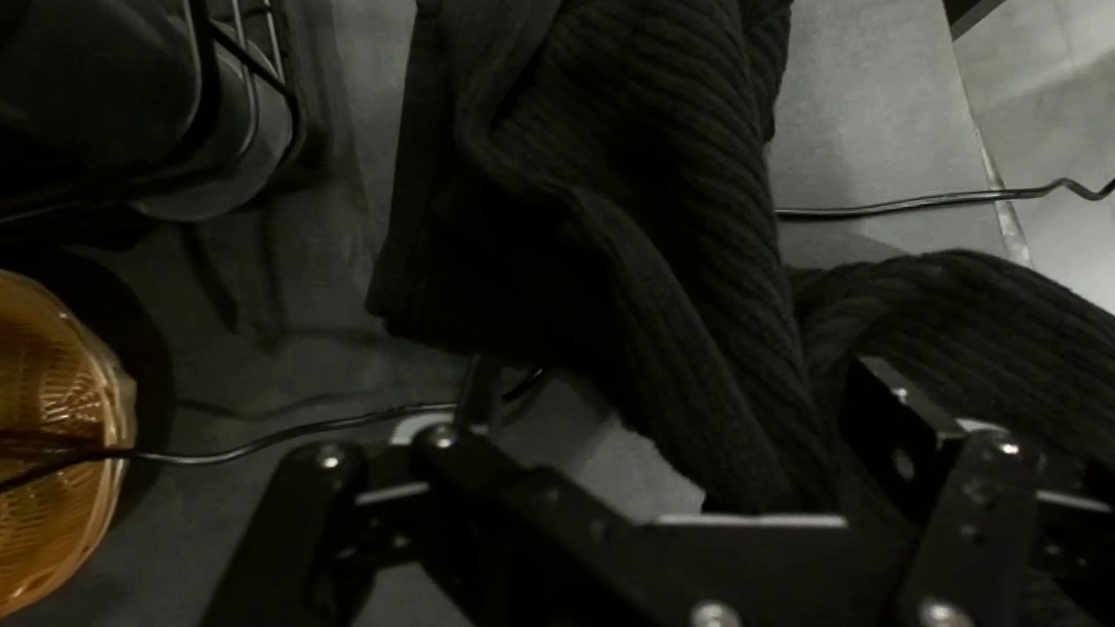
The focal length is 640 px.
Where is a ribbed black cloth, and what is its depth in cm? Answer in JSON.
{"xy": [644, 131], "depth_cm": 19.4}
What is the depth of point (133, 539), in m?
0.331
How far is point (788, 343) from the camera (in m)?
0.151
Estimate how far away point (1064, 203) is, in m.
1.124
